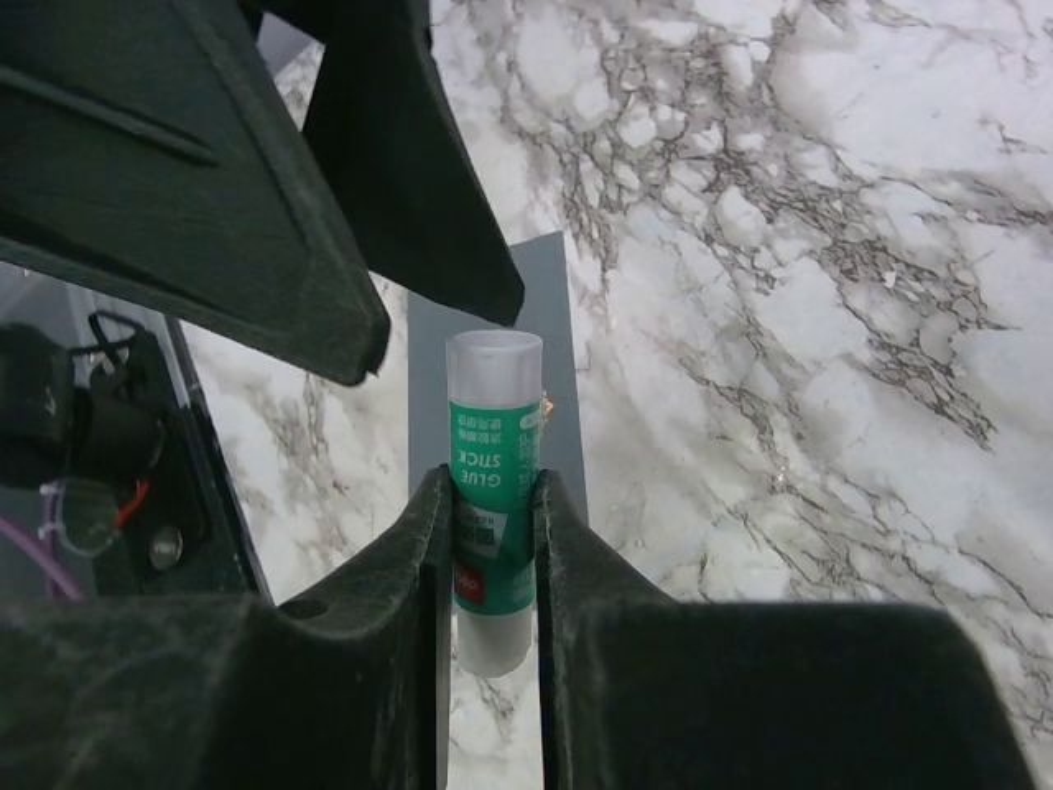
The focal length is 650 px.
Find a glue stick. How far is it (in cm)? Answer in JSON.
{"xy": [494, 432], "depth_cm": 12.9}
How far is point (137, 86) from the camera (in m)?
0.09
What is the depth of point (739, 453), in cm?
32.4
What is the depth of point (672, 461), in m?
0.34
